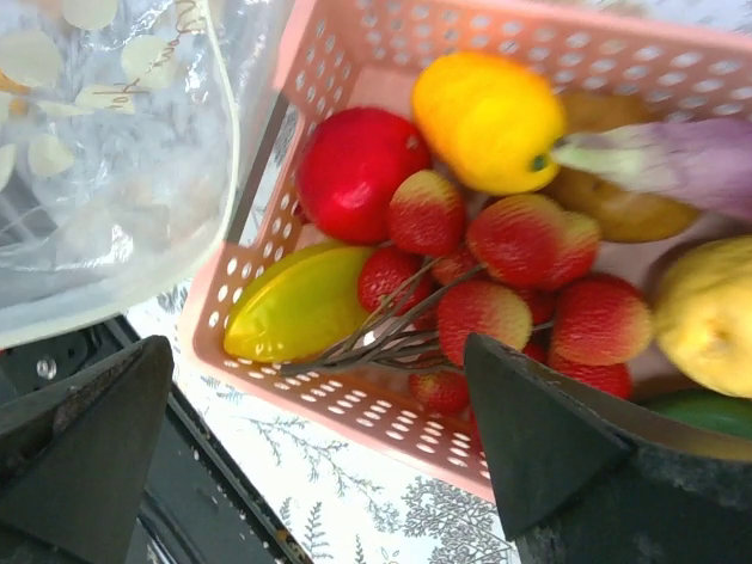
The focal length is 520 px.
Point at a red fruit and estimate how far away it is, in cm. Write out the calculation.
Pixel: (365, 151)
Endpoints: (321, 231), (392, 113)
Size in the image = √((392 − 321)² + (231 − 113)²) = 138 px
Actual size ≈ 6.9 cm
Distance = focal length × actual size ÷ size in the image = 520 × 6.9 ÷ 138 = 26.0 cm
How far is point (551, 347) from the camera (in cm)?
22.9
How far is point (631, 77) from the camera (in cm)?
23.9
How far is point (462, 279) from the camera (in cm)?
22.9
